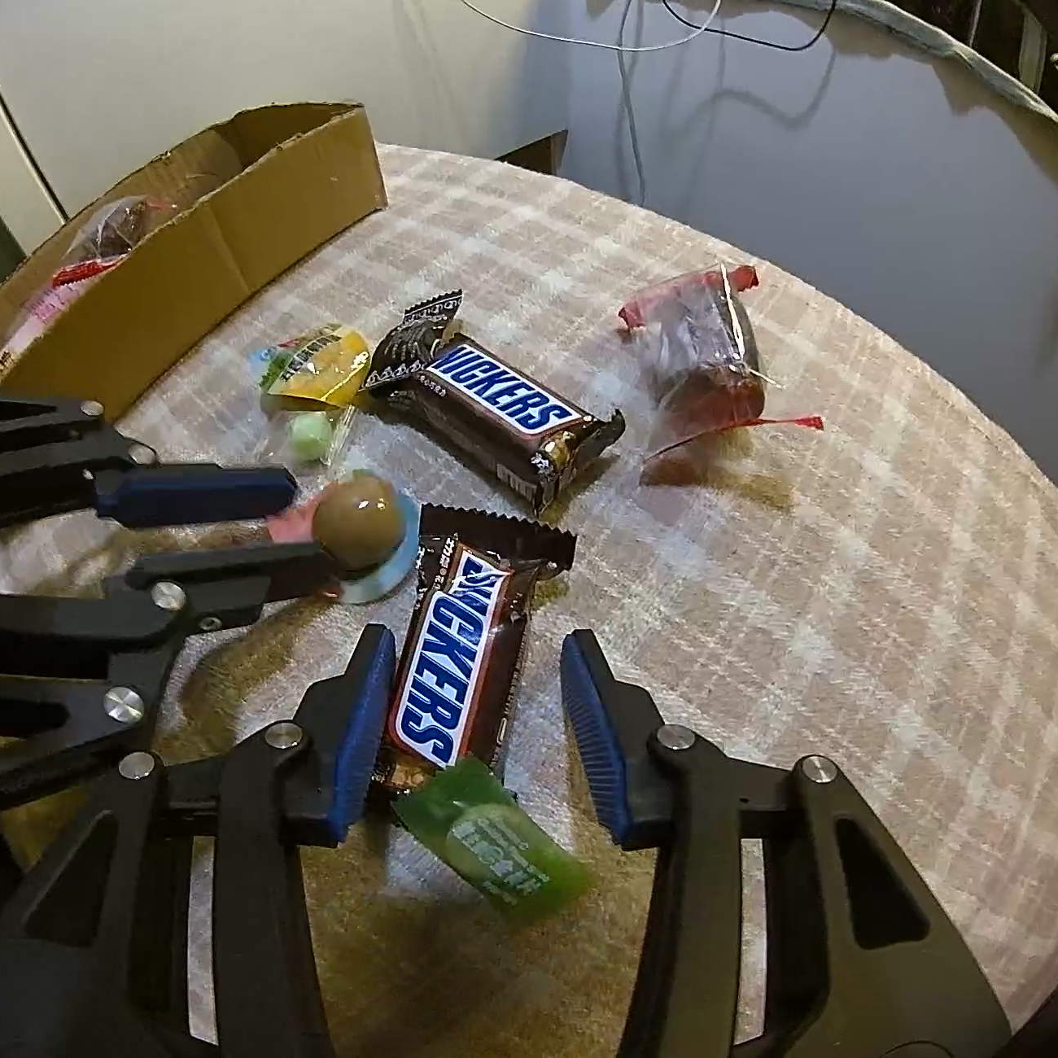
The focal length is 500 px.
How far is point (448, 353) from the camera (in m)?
0.154
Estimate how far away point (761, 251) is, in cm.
50.9
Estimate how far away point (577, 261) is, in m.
0.196
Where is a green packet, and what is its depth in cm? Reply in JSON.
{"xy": [462, 813], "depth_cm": 9.0}
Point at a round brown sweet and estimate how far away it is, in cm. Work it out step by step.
Location: (358, 526)
Edges: (329, 489), (393, 551)
Apparent span = sqrt((393 - 329)**2 + (551 - 489)**2) = 89 px
Actual span ~ 2.4 cm
Distance = focal length * actual span / apparent span = 500 * 2.4 / 89 = 13.5 cm
